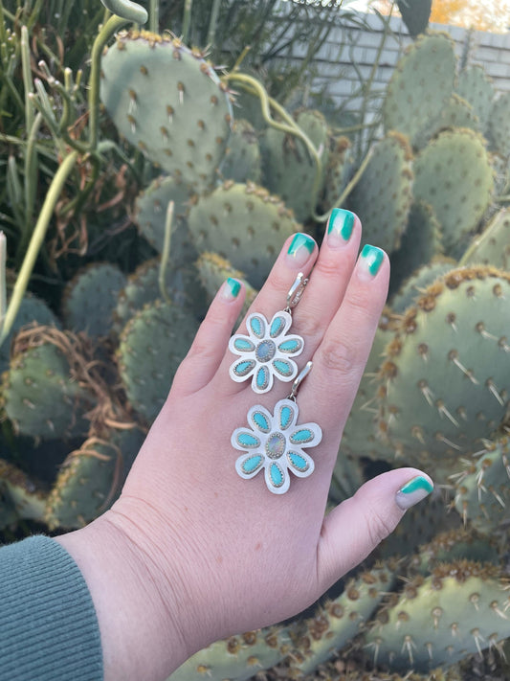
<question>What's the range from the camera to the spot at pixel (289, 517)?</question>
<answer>around 41.1 centimetres</answer>
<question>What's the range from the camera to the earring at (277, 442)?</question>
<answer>around 41.4 centimetres</answer>
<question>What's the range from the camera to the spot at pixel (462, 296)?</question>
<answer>around 47.5 centimetres</answer>
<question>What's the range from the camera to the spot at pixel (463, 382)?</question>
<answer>around 48.5 centimetres</answer>
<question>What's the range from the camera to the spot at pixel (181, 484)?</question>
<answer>around 41.3 centimetres</answer>
